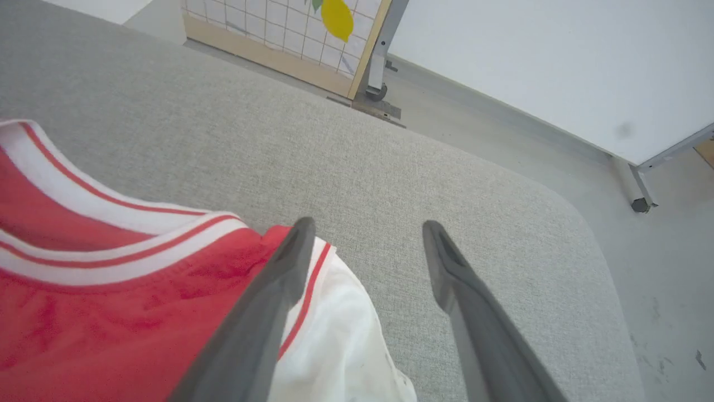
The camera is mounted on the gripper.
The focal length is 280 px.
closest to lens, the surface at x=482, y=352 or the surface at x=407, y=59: the surface at x=482, y=352
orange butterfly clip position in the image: no orange butterfly clip in this image
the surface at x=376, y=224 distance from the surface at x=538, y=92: 95 centimeters
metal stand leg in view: true
